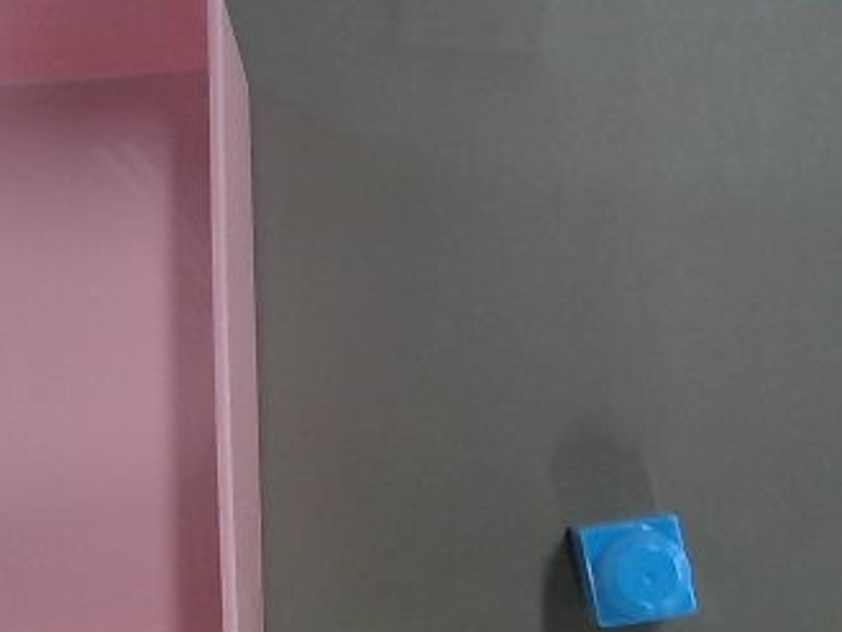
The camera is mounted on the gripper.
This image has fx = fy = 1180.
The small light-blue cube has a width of 4 cm.
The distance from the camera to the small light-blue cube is 36 cm.
